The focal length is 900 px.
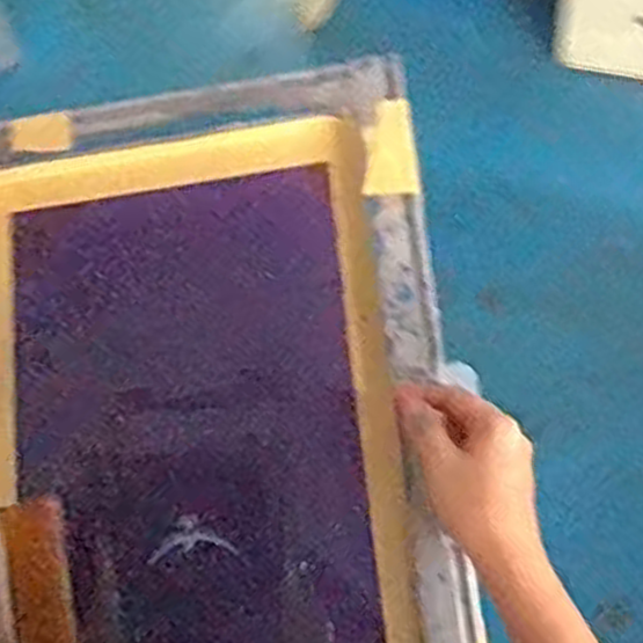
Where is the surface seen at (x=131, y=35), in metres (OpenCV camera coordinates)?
(-0.490, -0.759, 2.497)

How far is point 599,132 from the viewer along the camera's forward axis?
2.06 m

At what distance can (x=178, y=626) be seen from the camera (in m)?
0.67

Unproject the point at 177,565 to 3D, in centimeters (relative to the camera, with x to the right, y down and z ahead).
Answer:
(-9.9, 17.5, 67.7)

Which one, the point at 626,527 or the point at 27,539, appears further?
the point at 626,527

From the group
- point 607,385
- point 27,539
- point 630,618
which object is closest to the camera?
point 27,539

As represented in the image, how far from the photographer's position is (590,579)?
1.66m

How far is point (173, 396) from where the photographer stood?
0.72 meters

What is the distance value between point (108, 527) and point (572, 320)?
56.20 inches

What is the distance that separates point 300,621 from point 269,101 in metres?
0.40

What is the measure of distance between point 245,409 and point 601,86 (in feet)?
5.49

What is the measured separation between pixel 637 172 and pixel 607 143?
10.2 centimetres

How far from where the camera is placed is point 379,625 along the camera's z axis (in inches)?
24.99

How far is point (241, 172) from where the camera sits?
2.430 feet

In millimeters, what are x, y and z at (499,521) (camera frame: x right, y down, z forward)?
(103, 116, 515)

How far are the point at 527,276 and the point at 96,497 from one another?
4.807ft

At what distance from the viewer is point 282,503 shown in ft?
2.22

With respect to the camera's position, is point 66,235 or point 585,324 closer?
point 66,235

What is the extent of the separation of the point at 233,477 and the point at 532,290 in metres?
1.41

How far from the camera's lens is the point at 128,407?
28.31 inches

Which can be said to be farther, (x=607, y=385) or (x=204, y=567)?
(x=607, y=385)

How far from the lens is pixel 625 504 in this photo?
5.558 ft

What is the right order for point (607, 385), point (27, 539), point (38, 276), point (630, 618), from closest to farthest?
point (27, 539) → point (38, 276) → point (630, 618) → point (607, 385)
